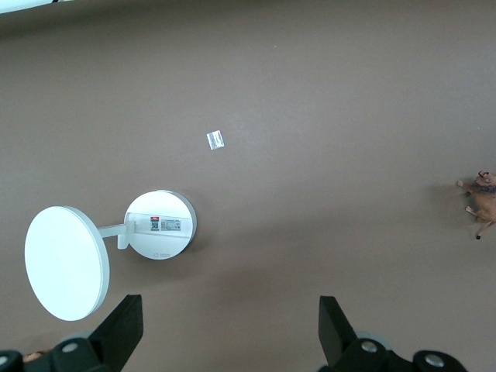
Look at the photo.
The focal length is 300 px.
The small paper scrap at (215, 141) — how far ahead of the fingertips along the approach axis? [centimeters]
About 38.2 centimeters.
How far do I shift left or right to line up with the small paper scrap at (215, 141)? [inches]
Left by 2.0 inches.
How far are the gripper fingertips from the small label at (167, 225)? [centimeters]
About 37.2 centimeters.
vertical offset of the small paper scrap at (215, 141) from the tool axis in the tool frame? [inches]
Up by 4.5 inches.
